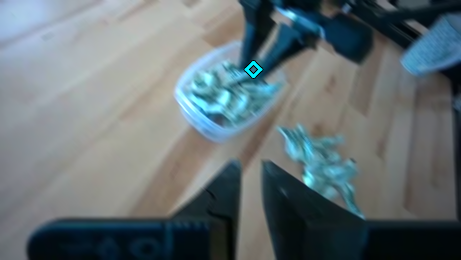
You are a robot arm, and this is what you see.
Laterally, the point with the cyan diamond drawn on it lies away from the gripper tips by 1.7 centimeters to the right.
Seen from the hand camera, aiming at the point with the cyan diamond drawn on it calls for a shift up.
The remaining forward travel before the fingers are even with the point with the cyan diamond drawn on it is 20.9 centimeters.
